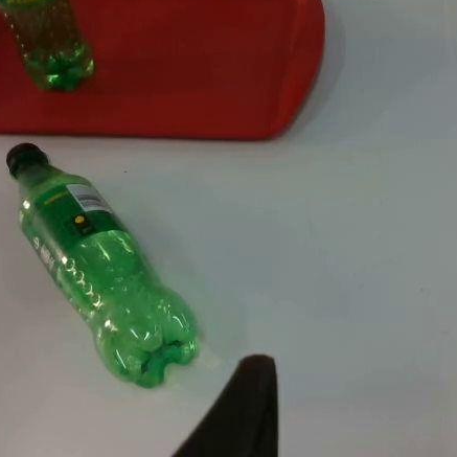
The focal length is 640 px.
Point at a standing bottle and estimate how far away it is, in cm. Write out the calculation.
Pixel: (38, 18)
Opposite edges: (9, 29), (69, 2)
Apparent span = √((69 - 9)² + (29 - 2)²) = 66 px
Actual span ≈ 5.8 cm
Distance from the camera = focal length × actual span / apparent span = 640 × 5.8 / 66 = 56.2 cm
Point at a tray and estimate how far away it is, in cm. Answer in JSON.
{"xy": [202, 59], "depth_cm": 65.2}
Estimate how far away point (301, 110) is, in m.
0.60
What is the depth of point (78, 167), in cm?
56.4
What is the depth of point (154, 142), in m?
0.58
